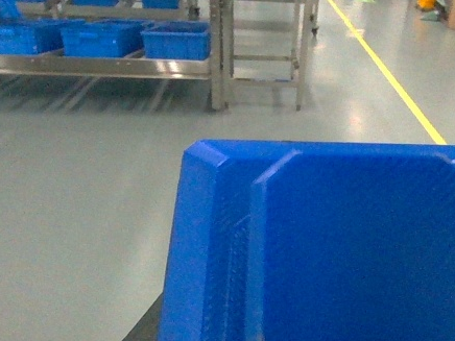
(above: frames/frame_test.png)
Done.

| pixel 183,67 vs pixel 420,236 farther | Pixel 183,67 |
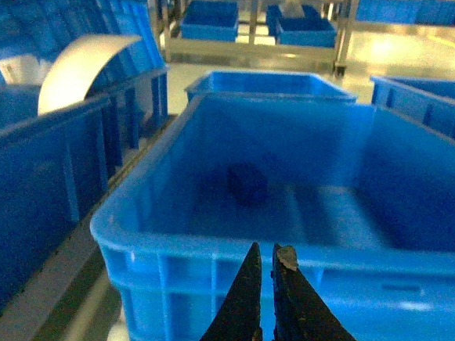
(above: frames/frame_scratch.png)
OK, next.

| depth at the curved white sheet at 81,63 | 0.48 m |
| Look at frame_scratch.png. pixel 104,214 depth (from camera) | 0.18 m |
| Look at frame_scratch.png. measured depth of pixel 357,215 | 0.50 m |
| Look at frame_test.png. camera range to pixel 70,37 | 2.43 m |
